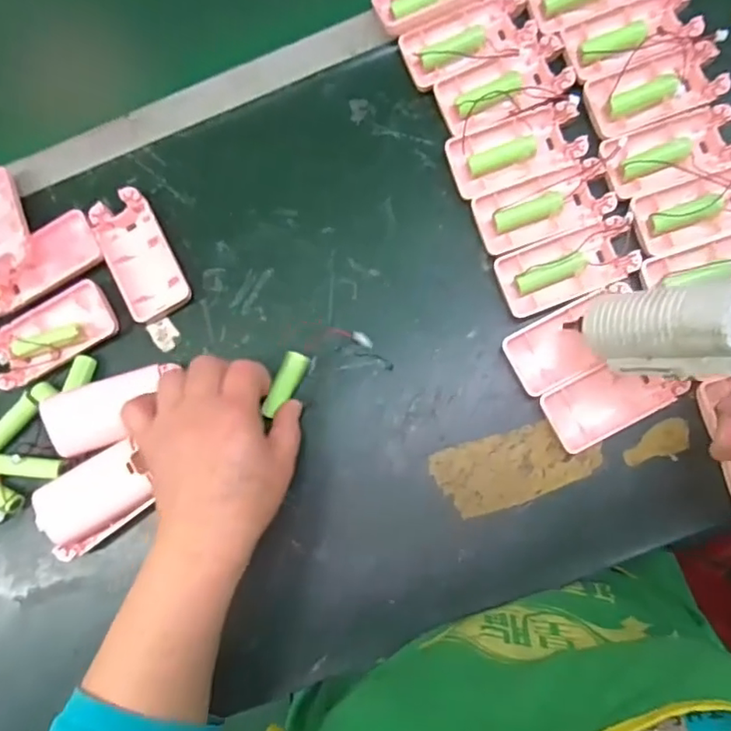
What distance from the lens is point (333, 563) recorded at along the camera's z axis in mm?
392

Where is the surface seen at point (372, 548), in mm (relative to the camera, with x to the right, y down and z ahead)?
(6, 129, 391)

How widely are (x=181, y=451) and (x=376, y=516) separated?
139 millimetres

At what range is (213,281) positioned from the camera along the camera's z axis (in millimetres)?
438

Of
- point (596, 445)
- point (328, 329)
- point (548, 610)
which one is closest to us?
point (548, 610)

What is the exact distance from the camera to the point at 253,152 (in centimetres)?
45.4

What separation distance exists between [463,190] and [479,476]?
20.5cm

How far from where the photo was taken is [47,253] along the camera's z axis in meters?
0.45

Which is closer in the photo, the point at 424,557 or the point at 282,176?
the point at 424,557

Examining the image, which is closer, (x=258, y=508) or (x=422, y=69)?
(x=258, y=508)

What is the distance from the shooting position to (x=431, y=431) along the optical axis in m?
0.40

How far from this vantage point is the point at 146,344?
43.6 cm

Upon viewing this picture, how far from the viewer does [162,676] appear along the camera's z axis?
1.028 ft

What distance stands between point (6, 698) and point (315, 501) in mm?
265

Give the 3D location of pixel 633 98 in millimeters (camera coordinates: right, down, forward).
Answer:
(194, -190, 410)

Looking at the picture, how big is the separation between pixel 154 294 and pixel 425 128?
0.23 meters

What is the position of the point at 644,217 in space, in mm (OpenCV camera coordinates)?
(196, -102, 392)

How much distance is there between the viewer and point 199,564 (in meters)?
0.32

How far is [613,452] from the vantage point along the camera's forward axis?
0.38 m

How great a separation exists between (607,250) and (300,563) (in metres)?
0.31

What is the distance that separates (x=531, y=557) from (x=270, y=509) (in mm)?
176

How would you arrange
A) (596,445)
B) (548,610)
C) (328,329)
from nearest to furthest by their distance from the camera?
(548,610), (596,445), (328,329)

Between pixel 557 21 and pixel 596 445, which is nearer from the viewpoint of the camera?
pixel 596 445
